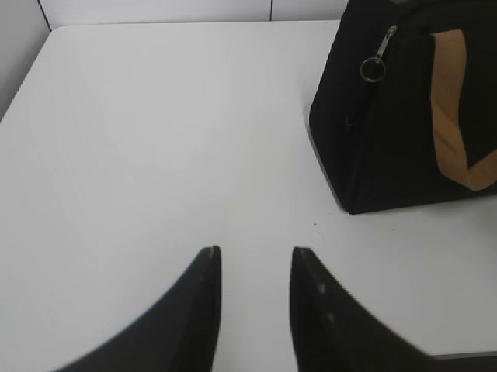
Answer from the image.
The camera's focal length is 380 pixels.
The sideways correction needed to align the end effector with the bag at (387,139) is 12.9 cm right.
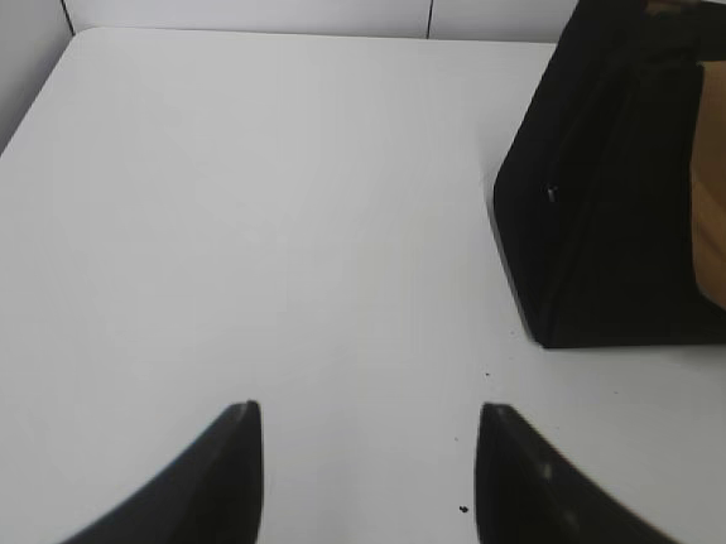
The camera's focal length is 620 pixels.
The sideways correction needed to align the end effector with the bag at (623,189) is 14.4 cm right.
